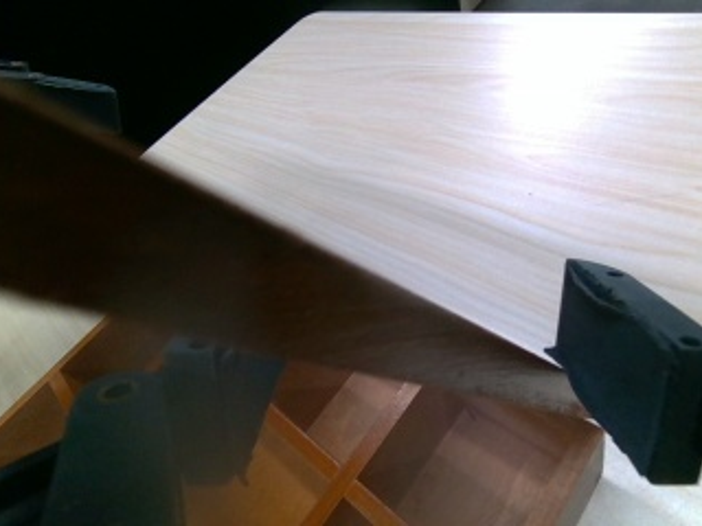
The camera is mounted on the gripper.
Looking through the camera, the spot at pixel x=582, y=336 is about 0.087 m away.
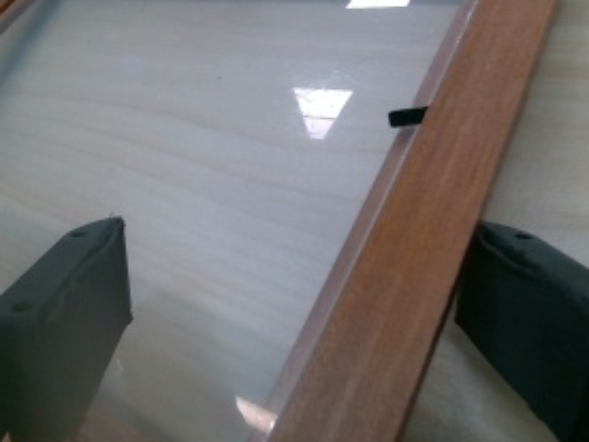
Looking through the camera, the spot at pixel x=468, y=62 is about 0.095 m away.
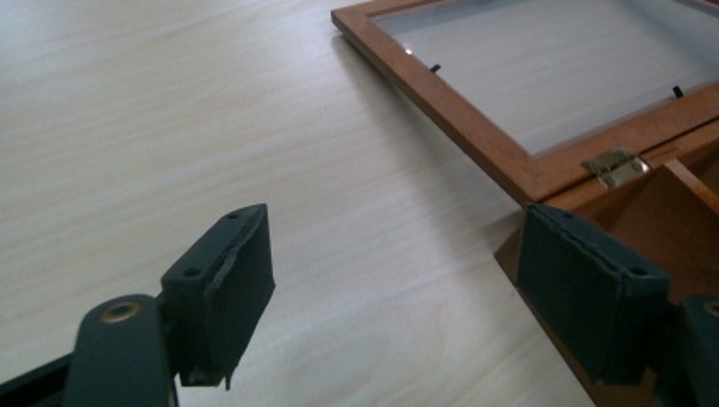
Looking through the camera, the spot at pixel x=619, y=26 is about 0.298 m away.
